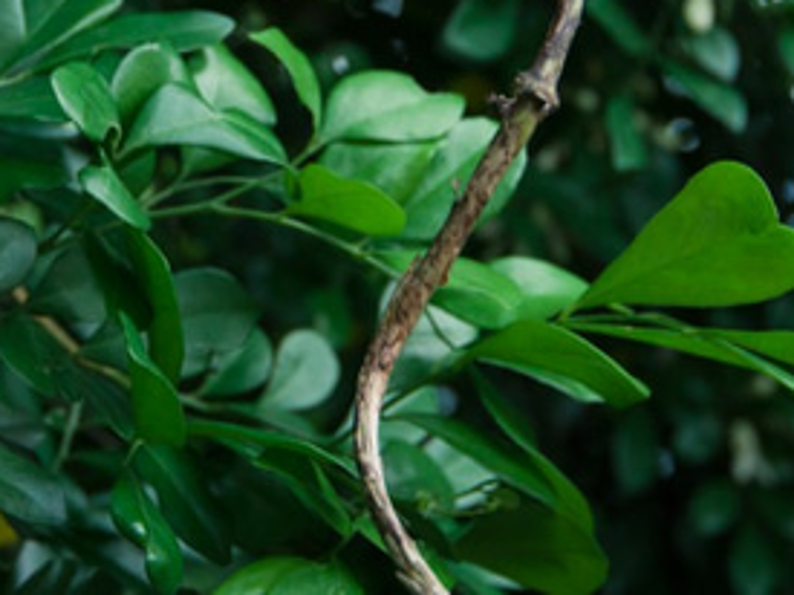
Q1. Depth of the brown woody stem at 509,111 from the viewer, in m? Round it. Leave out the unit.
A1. 0.47

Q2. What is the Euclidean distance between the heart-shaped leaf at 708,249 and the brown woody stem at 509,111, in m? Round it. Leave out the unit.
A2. 0.05

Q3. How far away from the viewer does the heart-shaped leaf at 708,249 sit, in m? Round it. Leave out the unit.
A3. 0.48

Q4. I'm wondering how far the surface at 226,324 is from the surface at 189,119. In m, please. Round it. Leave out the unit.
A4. 0.06

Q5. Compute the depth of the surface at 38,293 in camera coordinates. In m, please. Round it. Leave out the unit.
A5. 0.53

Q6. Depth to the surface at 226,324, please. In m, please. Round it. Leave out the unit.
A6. 0.54

